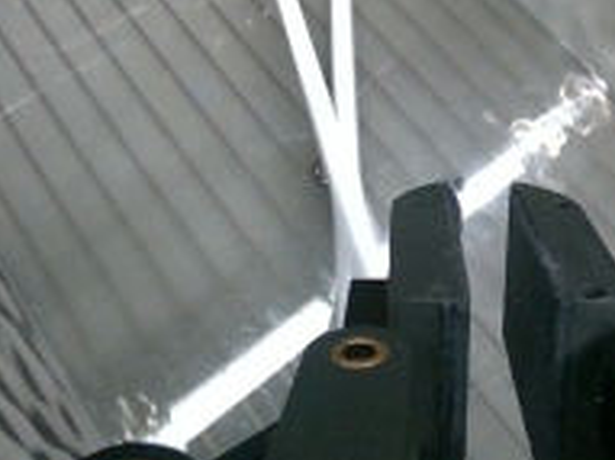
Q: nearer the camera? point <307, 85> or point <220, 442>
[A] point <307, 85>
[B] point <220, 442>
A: B
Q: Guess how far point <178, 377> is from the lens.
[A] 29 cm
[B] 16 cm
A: B
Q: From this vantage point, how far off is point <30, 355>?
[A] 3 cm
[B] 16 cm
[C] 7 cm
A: B
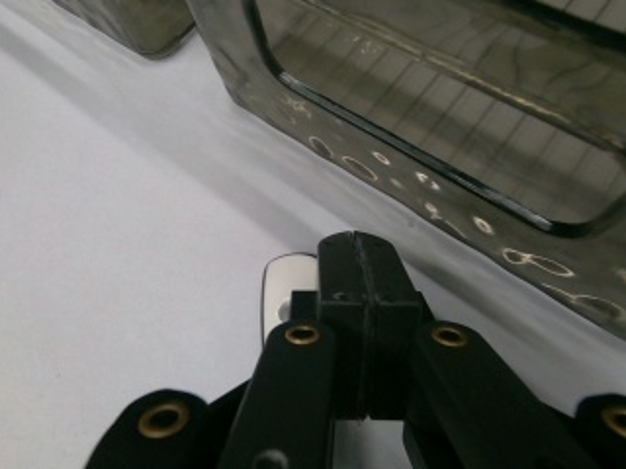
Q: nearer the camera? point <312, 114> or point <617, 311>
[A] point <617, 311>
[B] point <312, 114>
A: A
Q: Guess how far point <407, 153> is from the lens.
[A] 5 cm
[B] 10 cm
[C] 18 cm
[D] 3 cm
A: B
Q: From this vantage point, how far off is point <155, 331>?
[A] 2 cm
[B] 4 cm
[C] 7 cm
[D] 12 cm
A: D
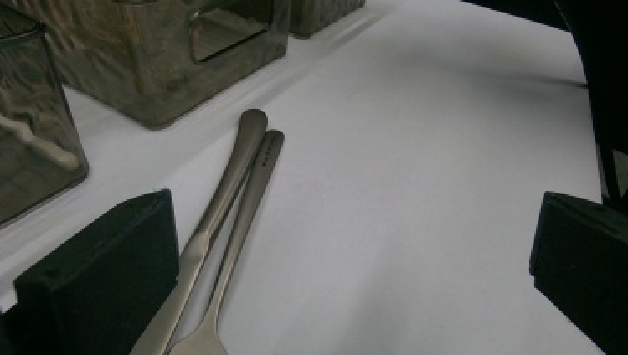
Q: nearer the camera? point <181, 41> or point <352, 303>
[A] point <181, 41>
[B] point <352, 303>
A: B
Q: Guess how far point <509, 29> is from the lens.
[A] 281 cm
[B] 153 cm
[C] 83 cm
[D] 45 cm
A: D
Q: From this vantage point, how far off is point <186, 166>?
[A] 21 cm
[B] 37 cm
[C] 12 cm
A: A
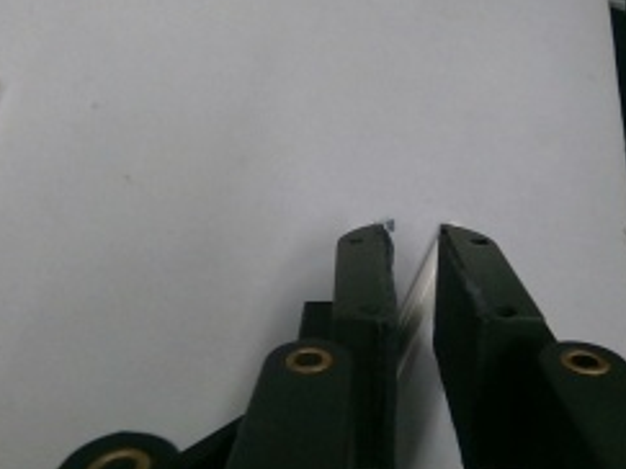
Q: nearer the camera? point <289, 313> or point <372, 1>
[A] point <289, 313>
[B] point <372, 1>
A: A
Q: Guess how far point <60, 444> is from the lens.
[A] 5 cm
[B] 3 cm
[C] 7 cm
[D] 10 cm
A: D
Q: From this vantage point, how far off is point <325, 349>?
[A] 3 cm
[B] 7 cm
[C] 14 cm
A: B
